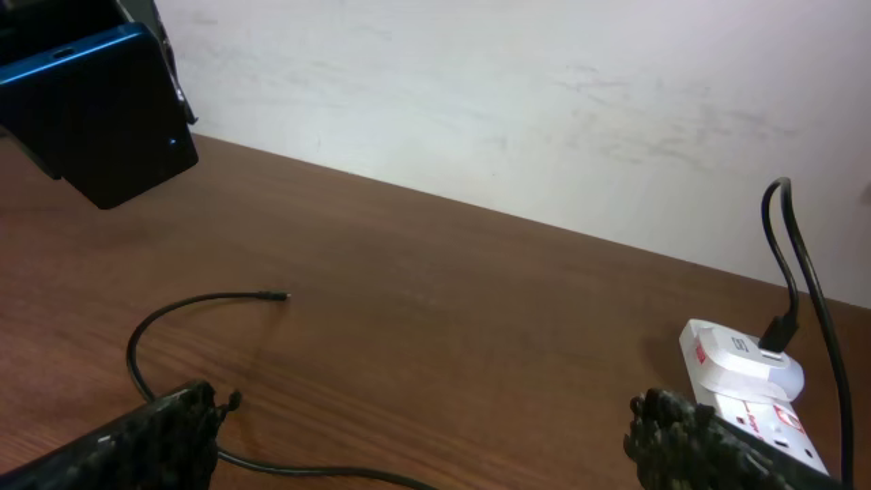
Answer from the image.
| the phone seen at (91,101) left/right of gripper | left |
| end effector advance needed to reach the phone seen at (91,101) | 14.3 centimetres |
